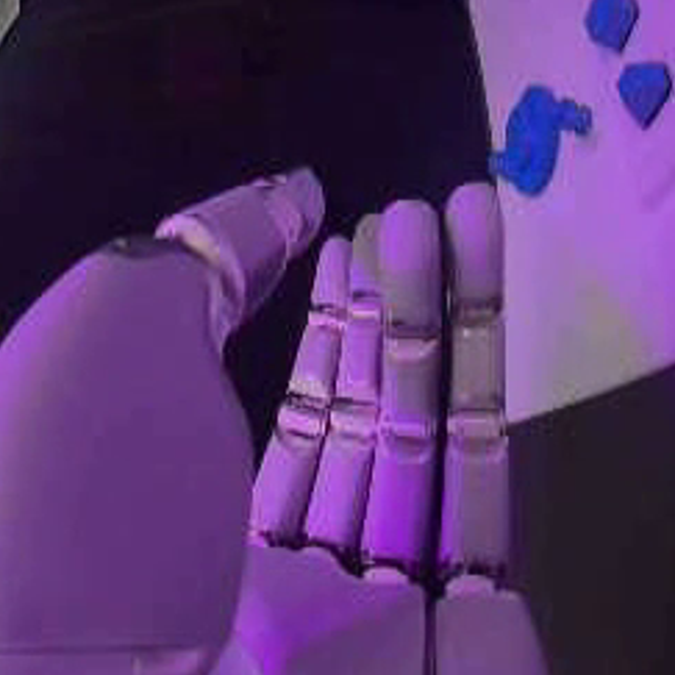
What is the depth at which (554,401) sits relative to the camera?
220 millimetres

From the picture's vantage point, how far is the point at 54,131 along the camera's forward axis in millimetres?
935

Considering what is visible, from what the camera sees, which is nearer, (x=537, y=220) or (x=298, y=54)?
(x=537, y=220)

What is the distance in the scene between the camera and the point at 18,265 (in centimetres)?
82.4

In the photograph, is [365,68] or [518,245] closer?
[518,245]

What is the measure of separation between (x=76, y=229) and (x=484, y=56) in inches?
40.15

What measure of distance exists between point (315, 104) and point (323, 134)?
0.088 meters

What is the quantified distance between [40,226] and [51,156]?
0.220 m

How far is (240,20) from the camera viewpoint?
1001 mm

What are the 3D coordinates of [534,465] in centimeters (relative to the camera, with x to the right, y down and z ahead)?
(13.3, 6.6, 23.4)

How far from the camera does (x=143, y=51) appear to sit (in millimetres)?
996

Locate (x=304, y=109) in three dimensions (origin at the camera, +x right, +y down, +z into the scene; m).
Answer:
(-0.068, -0.481, 0.926)

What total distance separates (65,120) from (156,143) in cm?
42.5

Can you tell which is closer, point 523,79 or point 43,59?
point 523,79

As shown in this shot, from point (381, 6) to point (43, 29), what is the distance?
1.458 metres

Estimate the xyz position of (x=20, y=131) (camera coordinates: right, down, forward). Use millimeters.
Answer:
(-1114, -623, 943)

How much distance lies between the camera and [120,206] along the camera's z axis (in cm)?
86.6

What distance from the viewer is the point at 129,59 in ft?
3.247

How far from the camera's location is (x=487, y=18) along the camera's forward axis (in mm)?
314

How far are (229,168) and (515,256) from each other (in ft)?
2.578

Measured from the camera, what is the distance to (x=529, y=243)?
263mm
